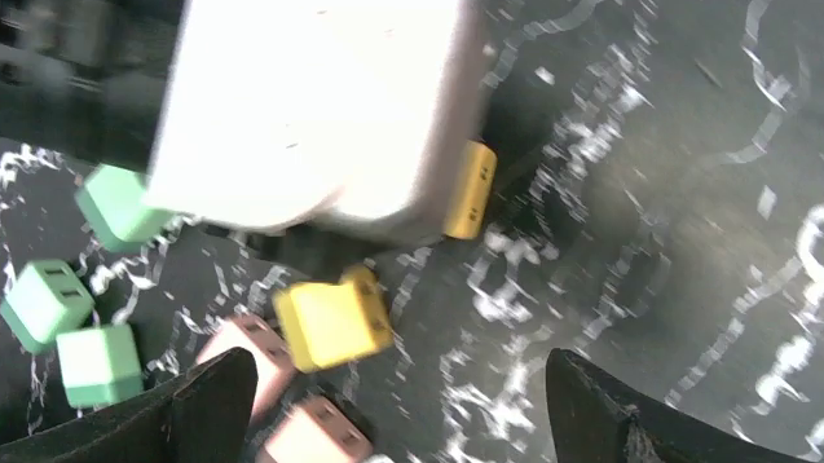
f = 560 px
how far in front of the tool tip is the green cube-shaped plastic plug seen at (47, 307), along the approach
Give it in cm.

13.2 cm

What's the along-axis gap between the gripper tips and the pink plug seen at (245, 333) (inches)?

3.5 in

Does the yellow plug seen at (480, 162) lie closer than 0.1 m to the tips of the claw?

no

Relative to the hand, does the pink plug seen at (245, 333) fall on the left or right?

left

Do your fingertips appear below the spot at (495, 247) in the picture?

yes

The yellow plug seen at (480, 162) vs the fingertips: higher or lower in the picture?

higher

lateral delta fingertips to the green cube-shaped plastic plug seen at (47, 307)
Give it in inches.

8.7 in left

